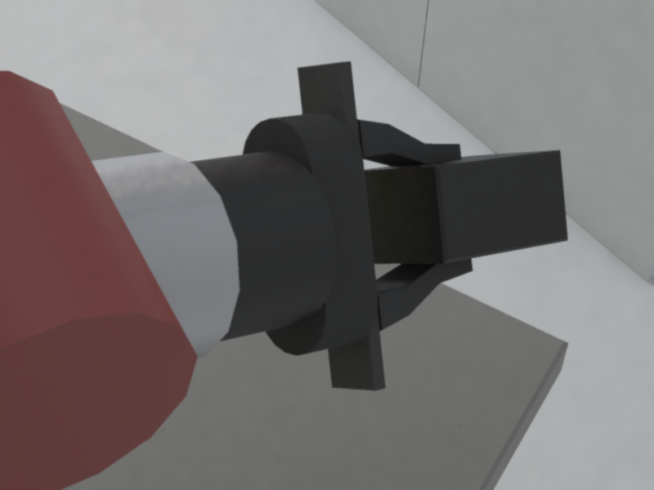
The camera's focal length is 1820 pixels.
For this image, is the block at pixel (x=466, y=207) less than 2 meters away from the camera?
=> Yes.
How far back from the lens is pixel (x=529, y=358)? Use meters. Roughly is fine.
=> 0.9 meters.
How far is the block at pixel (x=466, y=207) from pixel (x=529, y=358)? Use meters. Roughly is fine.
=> 0.2 meters.
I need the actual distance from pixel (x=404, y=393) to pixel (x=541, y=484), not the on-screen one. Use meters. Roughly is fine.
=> 1.0 meters.
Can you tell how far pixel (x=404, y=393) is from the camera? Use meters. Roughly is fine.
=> 0.9 meters.
